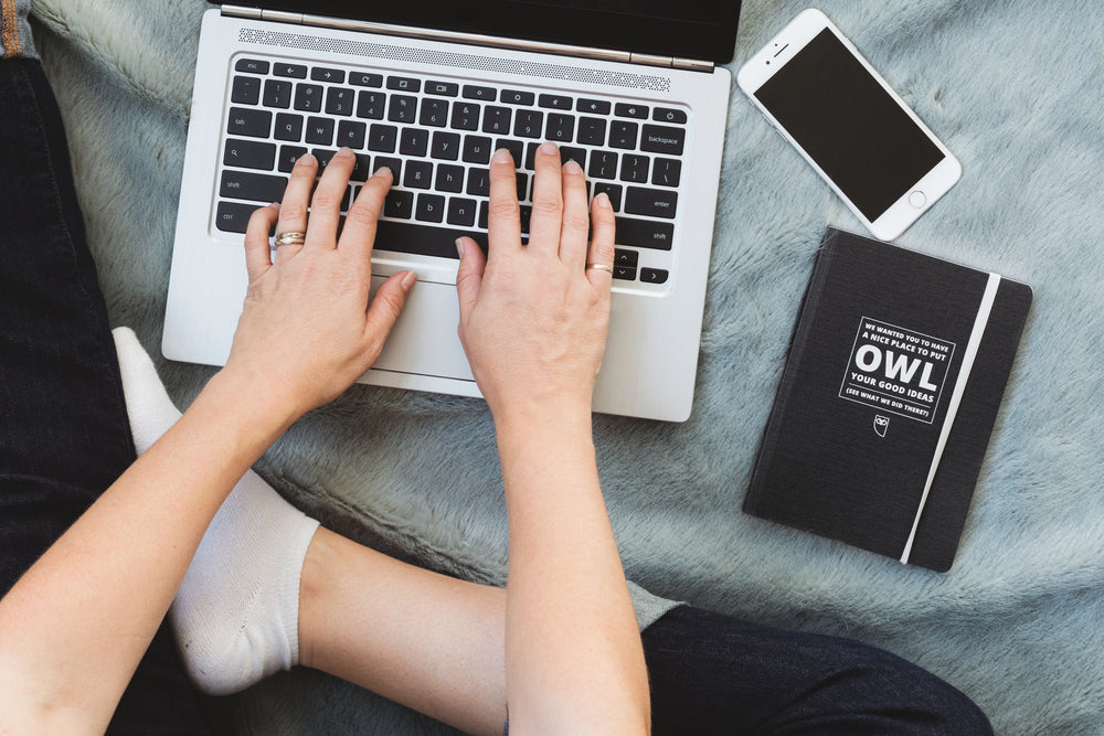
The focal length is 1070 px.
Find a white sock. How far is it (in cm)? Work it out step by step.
Position in the image: (226, 560)
Edge pixels: (130, 331), (269, 672)
Size in the image = sqrt((269 - 130)**2 + (672 - 331)**2) = 368 px
True size ~ 22.7 cm
Depth = focal length * true size / size in the image = 1070 * 22.7 / 368 = 66.0 cm
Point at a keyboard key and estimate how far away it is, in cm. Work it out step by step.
Position in the image: (252, 185)
Edge pixels: (221, 183), (284, 189)
Size in the image = sqrt((284 - 221)**2 + (189 - 183)**2) = 63 px
True size ~ 3.7 cm
Depth = focal length * true size / size in the image = 1070 * 3.7 / 63 = 62.8 cm
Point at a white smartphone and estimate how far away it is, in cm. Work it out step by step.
Position in the image: (849, 124)
Edge pixels: (772, 40), (926, 210)
Size in the image = sqrt((926 - 772)**2 + (210 - 40)**2) = 229 px
True size ~ 13.9 cm
Depth = focal length * true size / size in the image = 1070 * 13.9 / 229 = 64.9 cm
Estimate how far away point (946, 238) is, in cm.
65.4
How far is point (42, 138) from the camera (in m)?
0.638
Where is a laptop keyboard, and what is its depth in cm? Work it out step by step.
Position in the image: (449, 152)
Edge pixels: (227, 126), (678, 182)
Size in the image = sqrt((678 - 227)**2 + (182 - 126)**2) = 454 px
True size ~ 26.6 cm
Depth = focal length * true size / size in the image = 1070 * 26.6 / 454 = 62.7 cm
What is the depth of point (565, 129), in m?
0.630
